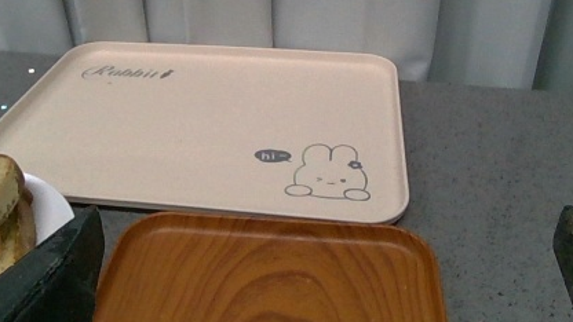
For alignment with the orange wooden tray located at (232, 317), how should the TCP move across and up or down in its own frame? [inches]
To line the gripper up with the orange wooden tray located at (232, 317) in its own frame, it should move 1.4 in to the left and 8.7 in down.
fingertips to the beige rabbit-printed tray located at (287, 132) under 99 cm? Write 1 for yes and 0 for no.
1
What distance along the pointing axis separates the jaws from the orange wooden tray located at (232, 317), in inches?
I'd say 5.9 in.
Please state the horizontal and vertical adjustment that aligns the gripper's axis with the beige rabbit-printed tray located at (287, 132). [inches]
Move the gripper 0.1 in to the right and 8.4 in down.
